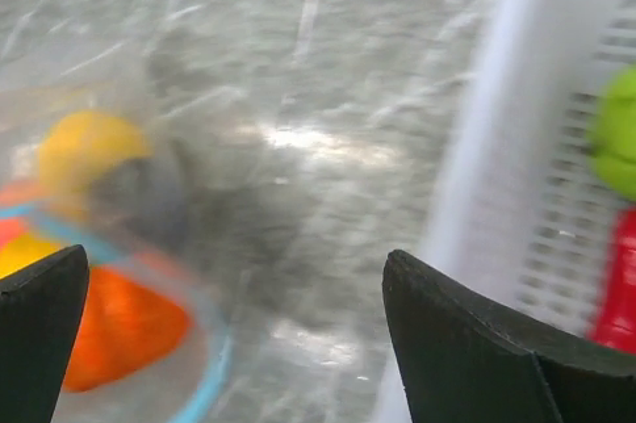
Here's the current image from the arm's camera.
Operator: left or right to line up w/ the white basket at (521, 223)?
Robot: Right.
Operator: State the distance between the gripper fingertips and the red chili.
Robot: Approximately 21.2 cm.
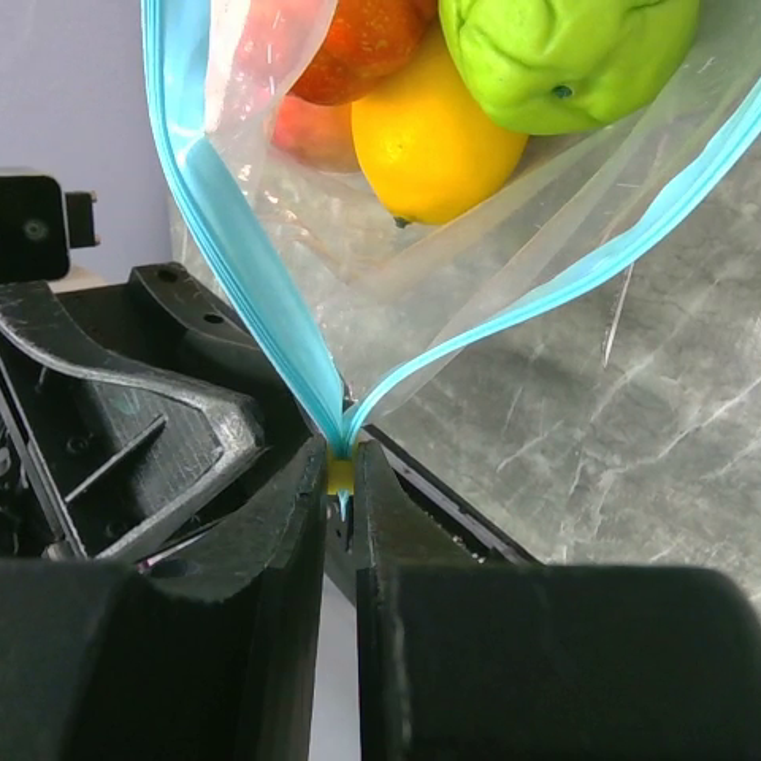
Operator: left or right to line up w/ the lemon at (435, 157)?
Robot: Right.
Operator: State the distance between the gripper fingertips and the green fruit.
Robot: Approximately 10.8 cm.
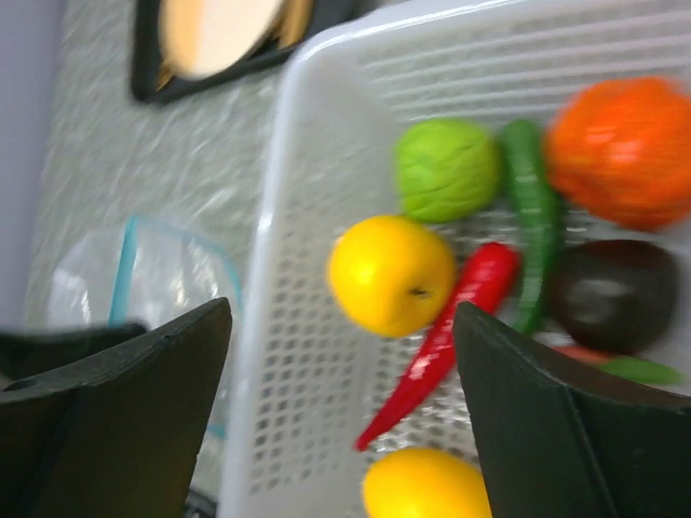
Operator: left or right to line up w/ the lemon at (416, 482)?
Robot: Right.
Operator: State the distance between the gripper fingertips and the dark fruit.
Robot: Approximately 13.7 cm.
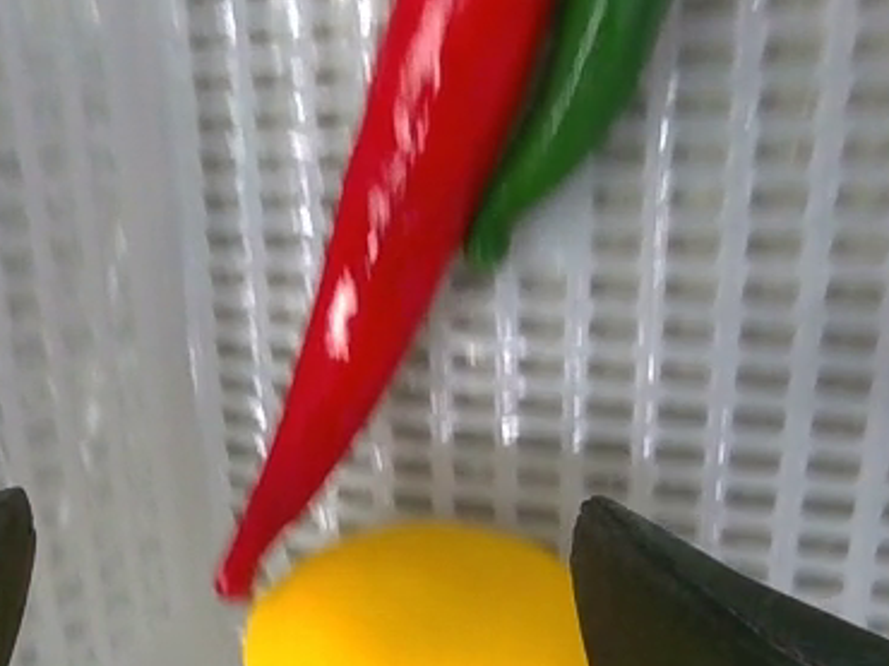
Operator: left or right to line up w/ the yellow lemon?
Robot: Right.
